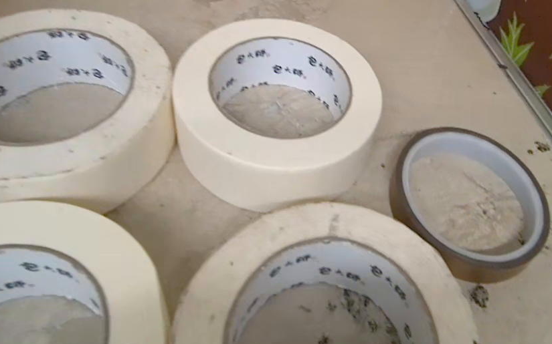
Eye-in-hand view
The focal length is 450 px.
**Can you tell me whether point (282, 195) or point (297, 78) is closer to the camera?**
Point (282, 195)

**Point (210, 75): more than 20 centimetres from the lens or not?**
Yes

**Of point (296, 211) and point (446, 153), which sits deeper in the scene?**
Point (446, 153)

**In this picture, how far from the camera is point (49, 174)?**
Approx. 20.9 centimetres

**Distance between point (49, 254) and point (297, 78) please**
Approx. 17.1 centimetres

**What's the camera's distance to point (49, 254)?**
Approx. 19.0 centimetres

